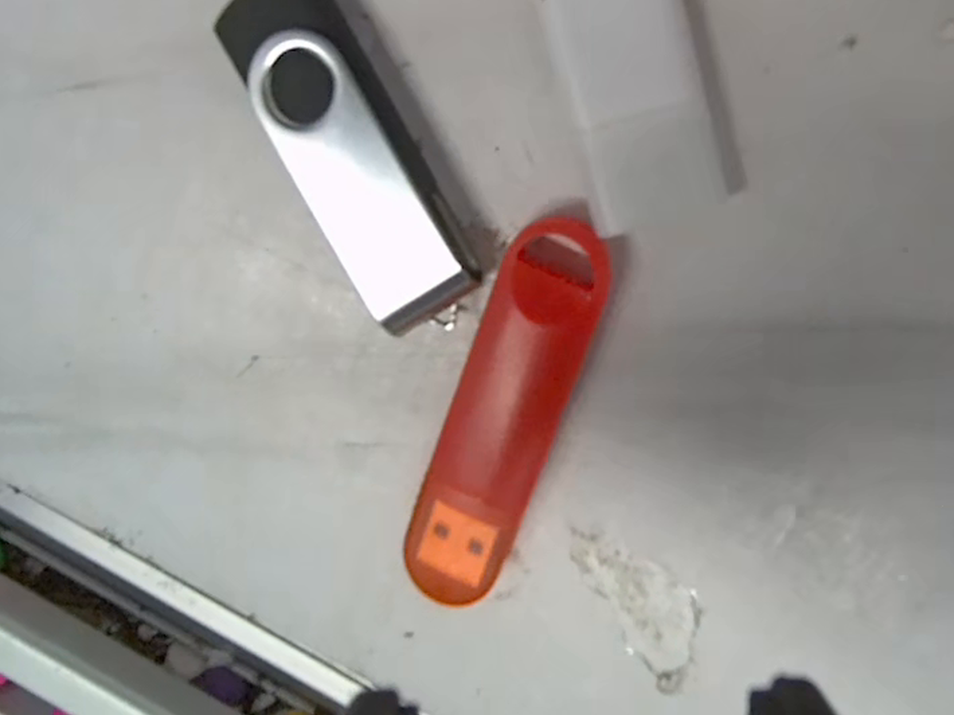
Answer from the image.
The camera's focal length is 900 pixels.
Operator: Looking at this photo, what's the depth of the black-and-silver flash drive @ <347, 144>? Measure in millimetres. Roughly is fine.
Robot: 138
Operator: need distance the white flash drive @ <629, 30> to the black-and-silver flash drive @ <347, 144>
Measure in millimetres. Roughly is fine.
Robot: 46
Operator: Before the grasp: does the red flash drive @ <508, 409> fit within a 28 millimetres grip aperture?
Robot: Yes
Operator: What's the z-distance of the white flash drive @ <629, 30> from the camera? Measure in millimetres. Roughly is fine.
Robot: 132
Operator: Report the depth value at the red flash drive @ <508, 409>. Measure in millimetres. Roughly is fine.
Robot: 142
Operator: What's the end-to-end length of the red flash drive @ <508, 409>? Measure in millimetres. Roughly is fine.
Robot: 64
